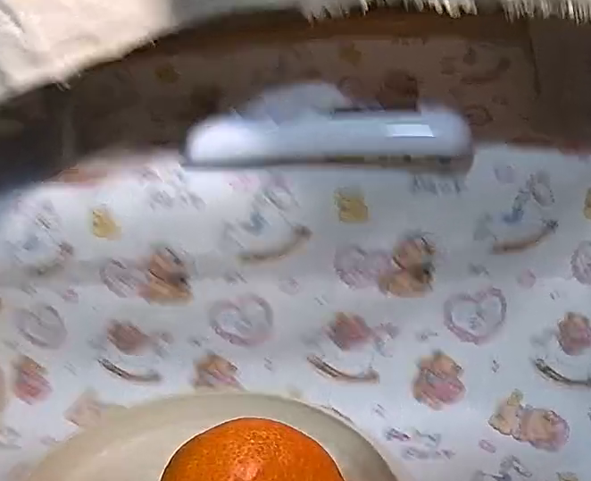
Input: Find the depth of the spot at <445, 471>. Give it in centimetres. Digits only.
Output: 25.7
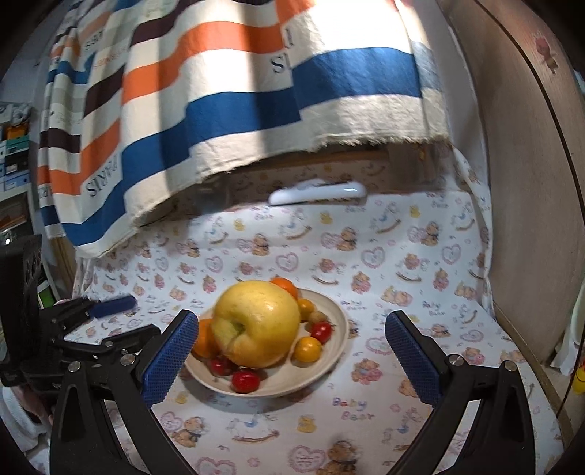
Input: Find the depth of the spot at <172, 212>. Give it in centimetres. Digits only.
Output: 48.5
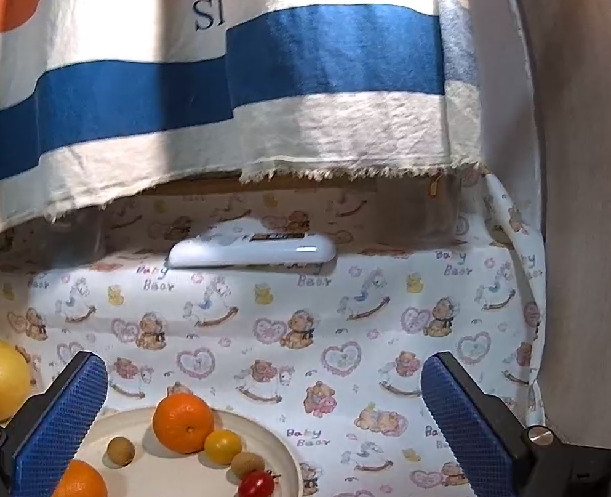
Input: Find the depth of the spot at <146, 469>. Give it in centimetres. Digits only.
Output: 23.9
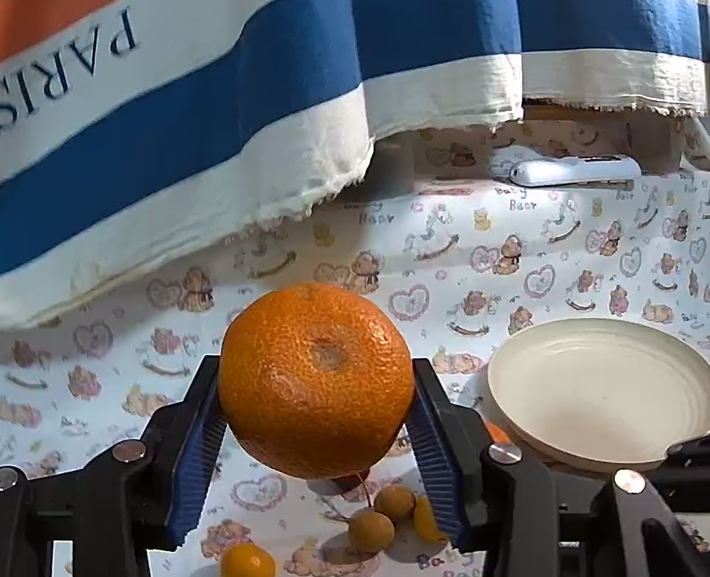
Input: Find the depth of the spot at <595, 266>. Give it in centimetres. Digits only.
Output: 40.7
